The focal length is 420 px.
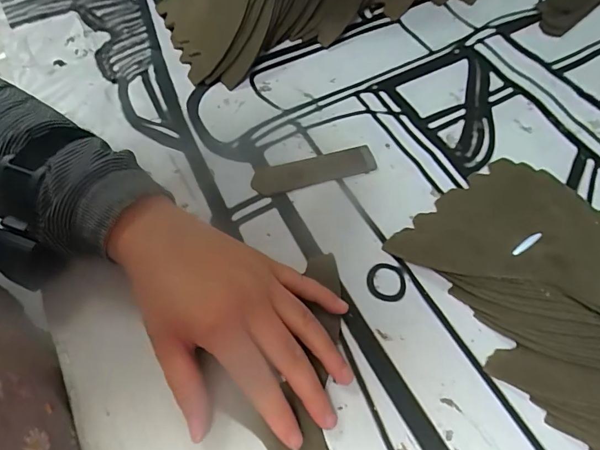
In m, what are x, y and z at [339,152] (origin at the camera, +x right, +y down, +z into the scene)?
(0.036, -0.066, 0.377)

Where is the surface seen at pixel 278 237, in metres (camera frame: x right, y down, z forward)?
(-0.018, 0.010, 0.332)

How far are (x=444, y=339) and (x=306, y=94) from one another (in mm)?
269

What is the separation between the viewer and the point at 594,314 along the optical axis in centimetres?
25.3

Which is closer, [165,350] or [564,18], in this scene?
[165,350]

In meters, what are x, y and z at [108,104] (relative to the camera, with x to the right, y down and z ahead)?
(-0.197, -0.124, 0.427)

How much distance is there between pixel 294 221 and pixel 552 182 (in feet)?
0.720

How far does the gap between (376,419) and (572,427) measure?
0.117m

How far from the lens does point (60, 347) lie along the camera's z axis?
0.953ft

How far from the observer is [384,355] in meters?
0.282

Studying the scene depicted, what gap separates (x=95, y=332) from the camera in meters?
0.294

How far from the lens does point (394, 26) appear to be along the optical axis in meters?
0.485

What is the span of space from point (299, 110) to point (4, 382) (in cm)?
31.4

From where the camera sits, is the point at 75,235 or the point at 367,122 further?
the point at 367,122

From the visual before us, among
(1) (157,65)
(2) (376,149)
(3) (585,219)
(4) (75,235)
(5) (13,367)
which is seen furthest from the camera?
(1) (157,65)

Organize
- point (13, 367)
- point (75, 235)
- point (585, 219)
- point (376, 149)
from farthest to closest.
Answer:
1. point (376, 149)
2. point (585, 219)
3. point (75, 235)
4. point (13, 367)

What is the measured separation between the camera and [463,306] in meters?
0.295

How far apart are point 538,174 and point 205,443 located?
330 millimetres

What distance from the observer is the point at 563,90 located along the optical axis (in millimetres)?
399

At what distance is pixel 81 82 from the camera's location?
0.447m

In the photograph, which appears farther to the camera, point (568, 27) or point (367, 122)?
point (568, 27)

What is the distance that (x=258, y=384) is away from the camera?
9.83 inches

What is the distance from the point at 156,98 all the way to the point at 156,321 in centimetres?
25.8
